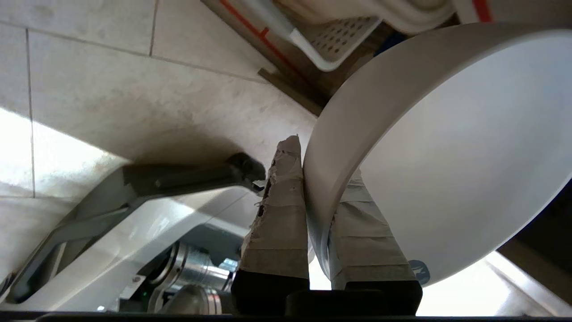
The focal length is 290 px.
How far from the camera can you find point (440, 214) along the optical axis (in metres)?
0.147

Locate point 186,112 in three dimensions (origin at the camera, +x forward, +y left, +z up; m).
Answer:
(0.630, 0.216, 0.116)

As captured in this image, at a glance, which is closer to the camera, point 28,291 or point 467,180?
point 467,180

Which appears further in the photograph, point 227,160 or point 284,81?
point 227,160

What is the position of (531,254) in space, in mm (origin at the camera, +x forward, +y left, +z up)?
(468, -404, -146)

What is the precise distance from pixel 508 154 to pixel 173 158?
2.132 ft

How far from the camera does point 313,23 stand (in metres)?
0.464

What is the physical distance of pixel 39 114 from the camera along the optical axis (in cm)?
51.9

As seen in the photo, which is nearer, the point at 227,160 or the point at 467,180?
the point at 467,180

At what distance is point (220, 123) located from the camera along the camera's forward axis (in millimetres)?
676

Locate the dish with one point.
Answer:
(446, 147)

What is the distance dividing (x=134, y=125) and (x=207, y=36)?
236 mm

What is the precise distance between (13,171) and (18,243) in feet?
0.587

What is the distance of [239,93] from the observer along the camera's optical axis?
65.5 centimetres

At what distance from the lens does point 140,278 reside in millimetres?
536

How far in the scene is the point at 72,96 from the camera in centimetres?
52.9

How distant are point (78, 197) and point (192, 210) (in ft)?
1.080

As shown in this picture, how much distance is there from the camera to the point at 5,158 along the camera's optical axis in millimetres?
529
